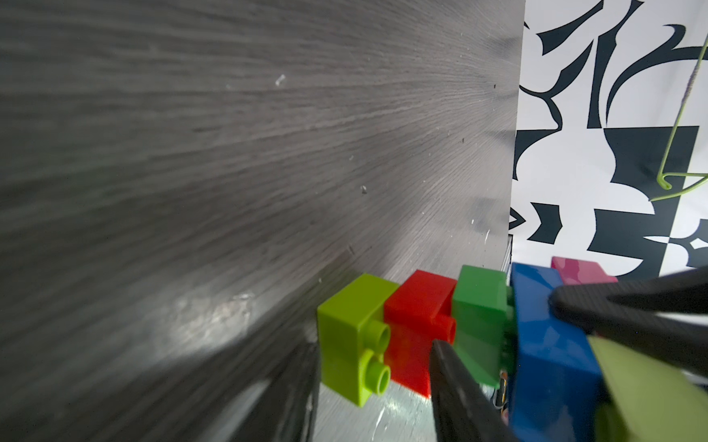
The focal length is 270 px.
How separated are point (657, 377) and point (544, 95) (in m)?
0.656

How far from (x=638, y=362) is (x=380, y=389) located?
0.075 m

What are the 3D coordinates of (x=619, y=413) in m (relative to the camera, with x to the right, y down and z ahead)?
(0.063, 0.043, 0.063)

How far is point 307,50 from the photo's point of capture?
7.7cm

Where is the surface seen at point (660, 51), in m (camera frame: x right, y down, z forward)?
(0.550, -0.285, 0.437)

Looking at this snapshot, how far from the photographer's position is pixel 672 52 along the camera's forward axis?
16.88 inches

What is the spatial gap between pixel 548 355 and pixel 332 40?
111mm

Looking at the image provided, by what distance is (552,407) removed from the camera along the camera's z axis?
78 mm

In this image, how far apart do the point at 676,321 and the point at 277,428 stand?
11.4cm

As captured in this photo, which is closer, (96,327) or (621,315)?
(96,327)

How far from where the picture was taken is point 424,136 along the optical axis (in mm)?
154

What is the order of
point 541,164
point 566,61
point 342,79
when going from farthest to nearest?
1. point 541,164
2. point 566,61
3. point 342,79

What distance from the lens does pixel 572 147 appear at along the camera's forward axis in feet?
1.824

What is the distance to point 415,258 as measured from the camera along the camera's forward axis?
0.170m

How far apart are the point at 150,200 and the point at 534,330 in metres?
0.108

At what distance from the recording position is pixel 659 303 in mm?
87

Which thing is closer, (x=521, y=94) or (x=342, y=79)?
(x=342, y=79)

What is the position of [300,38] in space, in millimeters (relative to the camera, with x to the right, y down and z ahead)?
(-15, -49, 75)

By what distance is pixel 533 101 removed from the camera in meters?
0.564

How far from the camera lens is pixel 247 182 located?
0.229 feet

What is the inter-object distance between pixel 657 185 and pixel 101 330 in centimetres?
79.0

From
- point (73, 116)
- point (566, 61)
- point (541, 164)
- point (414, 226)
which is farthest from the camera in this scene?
point (541, 164)

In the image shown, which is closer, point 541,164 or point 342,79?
point 342,79
